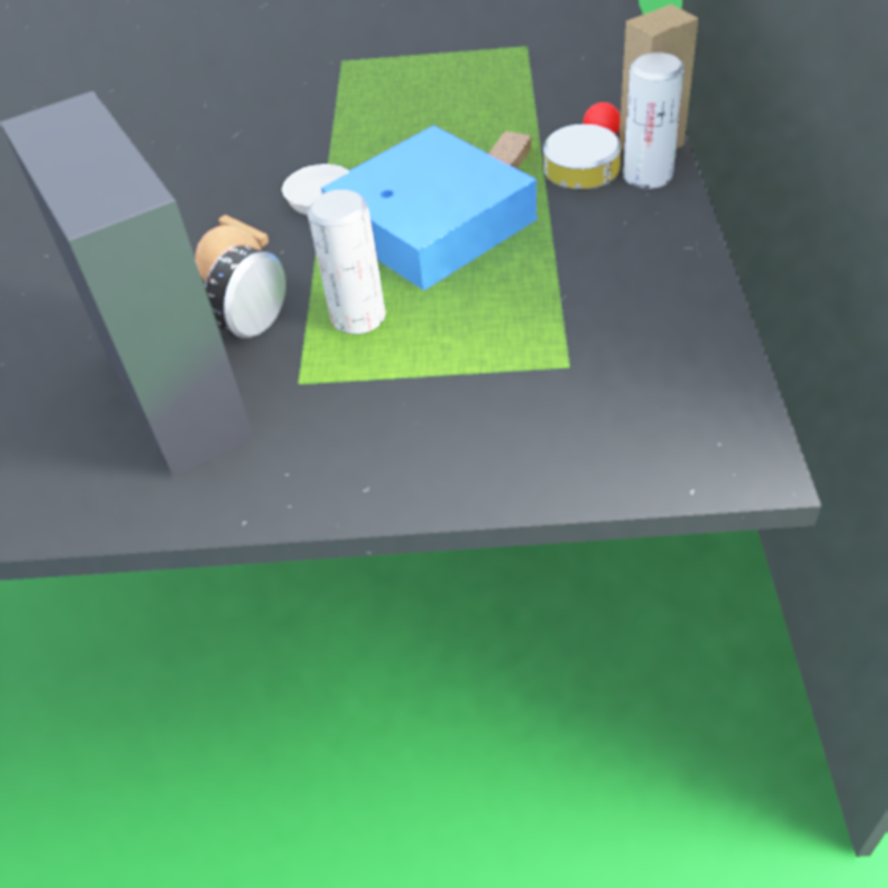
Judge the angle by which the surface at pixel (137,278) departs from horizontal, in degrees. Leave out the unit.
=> 90
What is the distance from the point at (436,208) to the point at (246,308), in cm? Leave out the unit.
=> 22.4
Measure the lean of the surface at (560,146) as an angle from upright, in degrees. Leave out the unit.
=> 90
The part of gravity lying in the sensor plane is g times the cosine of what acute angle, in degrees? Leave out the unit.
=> 48
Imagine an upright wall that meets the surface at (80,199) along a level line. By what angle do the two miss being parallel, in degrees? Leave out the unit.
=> 90
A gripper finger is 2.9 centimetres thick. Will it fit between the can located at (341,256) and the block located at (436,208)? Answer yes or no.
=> yes
